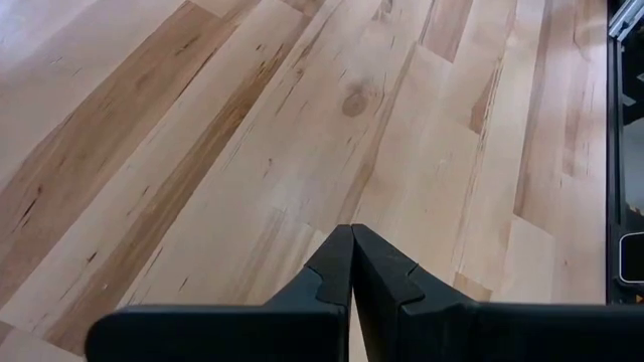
What's the distance from my viewpoint to pixel <274, 162>, in inches? A rough figure will do.
=> Pixel <274, 162> lies at roughly 9 in from the camera.
Please determine whether pixel <178, 168> is closer to the camera than pixel <377, 144>.
=> yes
Does pixel <357, 219> or pixel <609, 110> sit farther from the camera?
=> Between pixel <609, 110> and pixel <357, 219>, the one that lies farther from the camera is pixel <609, 110>.
Find the real distance, not the image one, between pixel <609, 110> and pixel <178, 168>. I need it in inches. A rough figure will do.
=> Going straight from pixel <609, 110> to pixel <178, 168> covers 17 in.
Compute the depth of pixel <543, 296> in camera coordinates. I need it in inches. A rough figure will do.
=> By my estimate, pixel <543, 296> is 10 in from the camera.
What depth would a depth sensor at the camera report for pixel <179, 76>, in inches? A rough figure will do.
=> In camera coordinates, pixel <179, 76> has a depth of 9 in.
